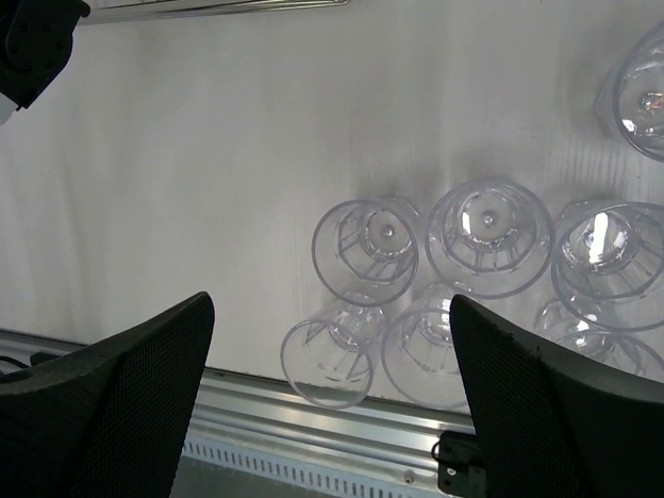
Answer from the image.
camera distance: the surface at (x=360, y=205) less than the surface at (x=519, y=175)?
no

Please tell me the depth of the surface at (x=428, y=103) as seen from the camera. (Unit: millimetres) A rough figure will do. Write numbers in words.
three hundred fifty-two millimetres

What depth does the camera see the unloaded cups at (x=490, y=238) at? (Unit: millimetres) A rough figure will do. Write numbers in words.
three hundred sixty-one millimetres

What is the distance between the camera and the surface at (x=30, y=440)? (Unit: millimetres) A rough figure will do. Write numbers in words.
sixty-one millimetres

